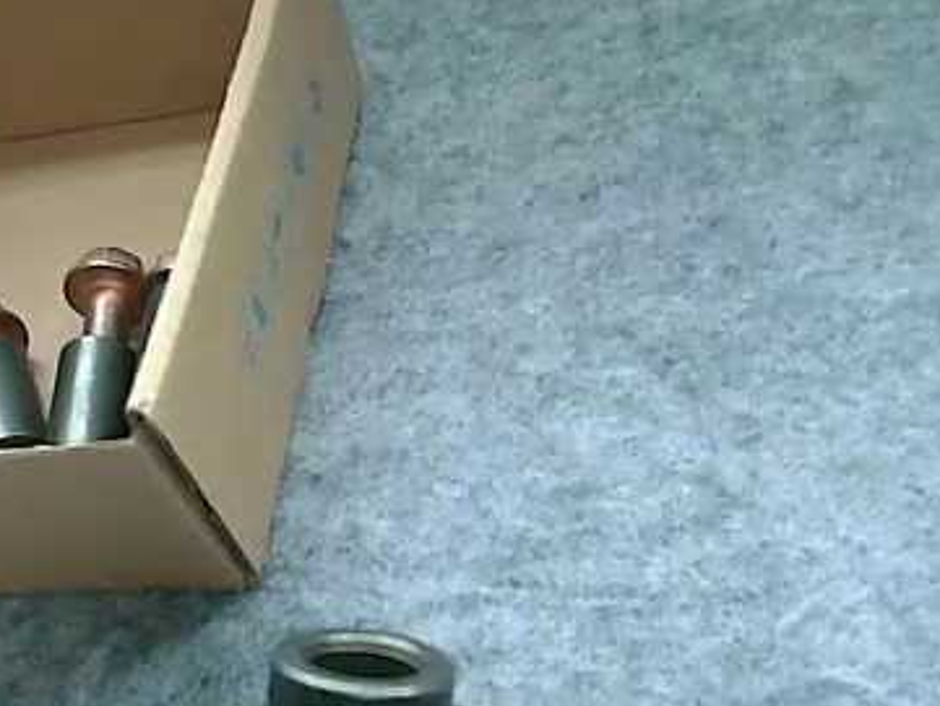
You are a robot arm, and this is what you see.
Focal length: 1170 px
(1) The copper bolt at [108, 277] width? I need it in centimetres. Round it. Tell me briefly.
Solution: The real width of the copper bolt at [108, 277] is roughly 2 cm.
